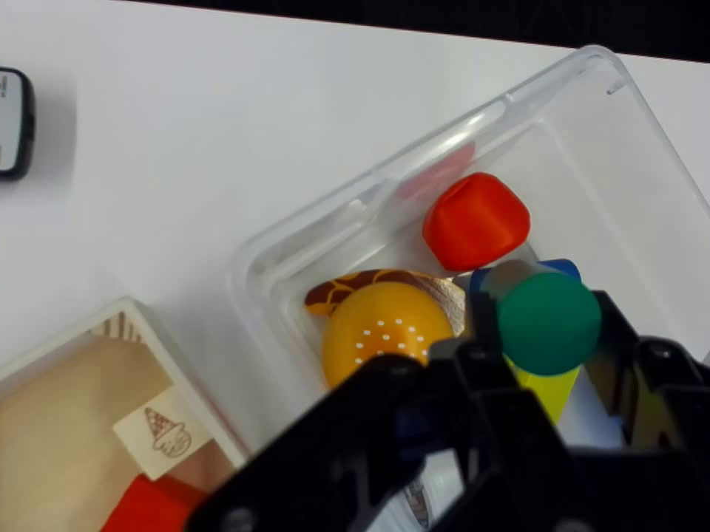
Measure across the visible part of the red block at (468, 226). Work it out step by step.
Actual size ≈ 5.7 cm
Opposite edges: (431, 250), (517, 196)
Size in the image = √((517 − 431)² + (250 − 196)²) = 102 px
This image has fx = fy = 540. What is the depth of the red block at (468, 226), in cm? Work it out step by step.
Depth = focal length × actual size ÷ size in the image = 540 × 5.7 ÷ 102 = 30.2 cm
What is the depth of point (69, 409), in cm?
25.1
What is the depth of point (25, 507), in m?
0.240
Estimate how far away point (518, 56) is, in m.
0.371
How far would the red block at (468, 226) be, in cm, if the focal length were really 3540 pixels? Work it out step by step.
Depth = focal length × actual size ÷ size in the image = 3540 × 5.7 ÷ 102 = 197.8 cm
